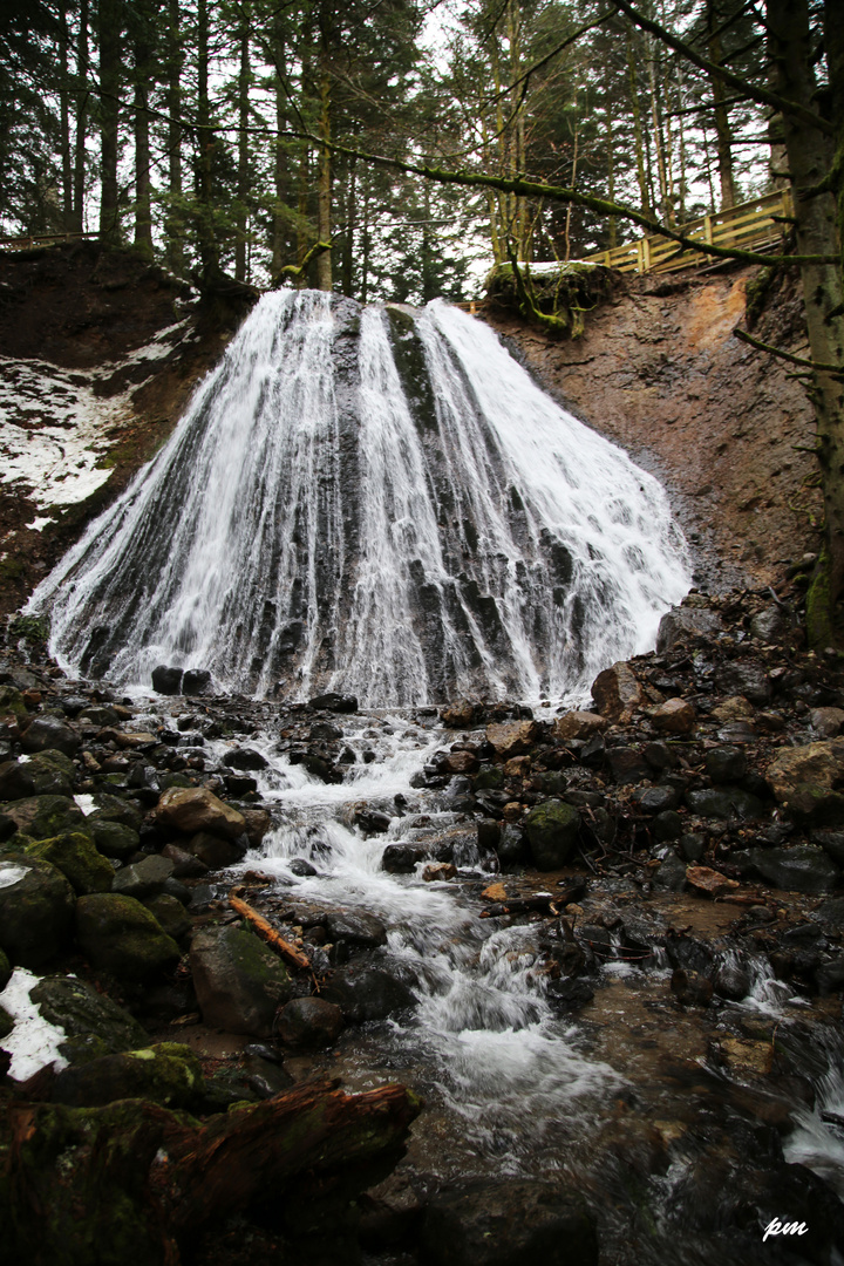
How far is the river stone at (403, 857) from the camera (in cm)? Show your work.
Edges: (382, 857), (423, 857)
Physical span: about 29.2 cm
Span in pixels = 423 - 382 = 41 px
Focal length: about 640 px
Depth = focal length * physical span / span in pixels = 640 * 29.2 / 41 = 455.8 cm
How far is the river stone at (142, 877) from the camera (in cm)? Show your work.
Edges: (112, 891), (173, 863)
Physical span: about 36.4 cm
Span in pixels = sqrt((173 - 112)^2 + (891 - 863)^2) = 67 px
Depth = focal length * physical span / span in pixels = 640 * 36.4 / 67 = 347.7 cm
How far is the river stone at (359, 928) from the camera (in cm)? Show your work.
Edges: (326, 928), (385, 928)
Physical span: about 31.6 cm
Span in pixels = 385 - 326 = 59 px
Depth = focal length * physical span / span in pixels = 640 * 31.6 / 59 = 342.8 cm
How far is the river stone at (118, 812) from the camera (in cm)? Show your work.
Edges: (94, 805), (143, 816)
Physical span: about 33.3 cm
Span in pixels = sqrt((143 - 94)^2 + (816 - 805)^2) = 50 px
Depth = focal length * physical span / span in pixels = 640 * 33.3 / 50 = 426.2 cm
